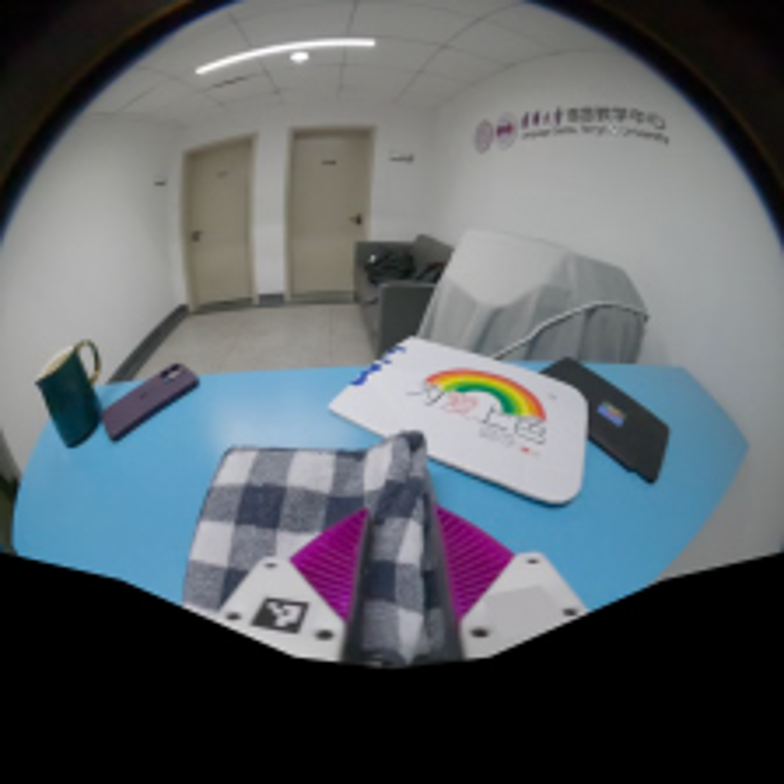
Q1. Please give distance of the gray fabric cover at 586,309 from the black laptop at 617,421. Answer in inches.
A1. 17 inches.

